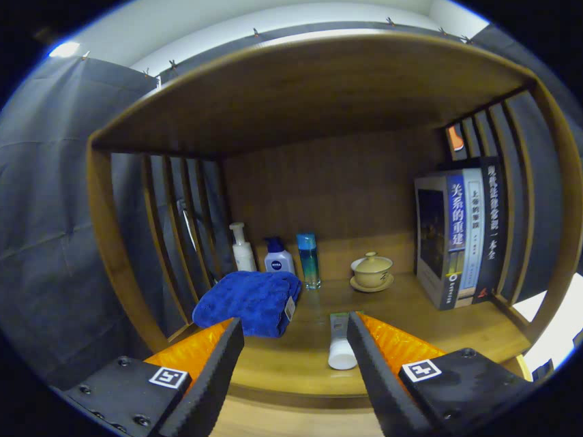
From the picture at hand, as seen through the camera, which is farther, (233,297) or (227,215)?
(227,215)

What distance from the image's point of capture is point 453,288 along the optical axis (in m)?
0.302

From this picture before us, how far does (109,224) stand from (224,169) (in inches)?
14.94

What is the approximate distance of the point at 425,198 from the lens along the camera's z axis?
15.11 inches

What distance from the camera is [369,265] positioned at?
0.474 m

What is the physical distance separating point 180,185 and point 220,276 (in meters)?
0.274

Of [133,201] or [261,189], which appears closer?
[261,189]

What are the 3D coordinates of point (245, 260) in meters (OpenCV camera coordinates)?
(-0.121, 0.125, 0.562)

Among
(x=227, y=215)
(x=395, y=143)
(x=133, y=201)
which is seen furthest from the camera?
(x=133, y=201)

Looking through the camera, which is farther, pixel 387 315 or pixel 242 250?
pixel 242 250

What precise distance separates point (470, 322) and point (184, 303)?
56.8 centimetres

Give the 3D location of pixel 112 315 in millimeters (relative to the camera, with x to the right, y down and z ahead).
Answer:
(-727, 432, 597)

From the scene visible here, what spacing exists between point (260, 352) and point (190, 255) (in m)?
0.277

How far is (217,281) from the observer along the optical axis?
1.700 ft

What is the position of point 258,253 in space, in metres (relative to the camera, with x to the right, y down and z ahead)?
(-0.093, 0.110, 0.610)

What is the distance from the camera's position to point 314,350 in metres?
0.324

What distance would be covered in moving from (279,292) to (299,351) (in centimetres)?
15.0

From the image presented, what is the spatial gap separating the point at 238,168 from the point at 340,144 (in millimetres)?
271

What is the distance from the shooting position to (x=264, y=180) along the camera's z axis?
0.564 m

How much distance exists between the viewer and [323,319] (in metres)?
0.419

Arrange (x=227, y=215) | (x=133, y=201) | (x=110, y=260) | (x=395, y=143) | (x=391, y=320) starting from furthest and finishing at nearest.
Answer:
(x=133, y=201) > (x=227, y=215) > (x=395, y=143) > (x=391, y=320) > (x=110, y=260)

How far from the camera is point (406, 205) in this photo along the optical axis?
0.481 metres

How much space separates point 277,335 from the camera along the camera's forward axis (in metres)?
0.365
